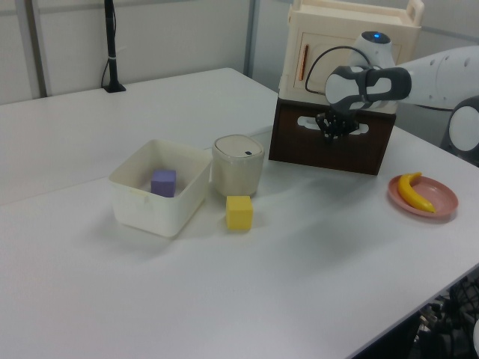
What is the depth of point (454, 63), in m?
0.771
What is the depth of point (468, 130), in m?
0.672
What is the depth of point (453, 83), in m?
0.769
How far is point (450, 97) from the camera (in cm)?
79.1
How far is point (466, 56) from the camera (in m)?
0.756
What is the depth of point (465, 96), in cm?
76.1
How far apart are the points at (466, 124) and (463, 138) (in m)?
0.022
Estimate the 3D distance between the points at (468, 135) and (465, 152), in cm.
3.1
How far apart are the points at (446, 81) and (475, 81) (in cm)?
5.7
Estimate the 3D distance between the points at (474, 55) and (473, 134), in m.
0.162
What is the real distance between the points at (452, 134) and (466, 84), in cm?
10.3
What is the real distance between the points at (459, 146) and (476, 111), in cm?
5.9
